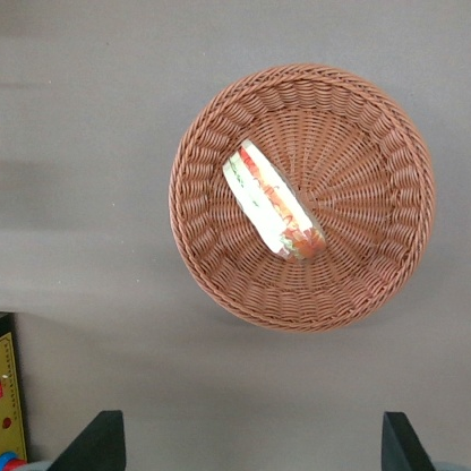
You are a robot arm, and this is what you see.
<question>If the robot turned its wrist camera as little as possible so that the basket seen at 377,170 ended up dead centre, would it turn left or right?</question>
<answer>Right.</answer>
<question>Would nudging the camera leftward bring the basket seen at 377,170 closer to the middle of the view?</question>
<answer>No.</answer>
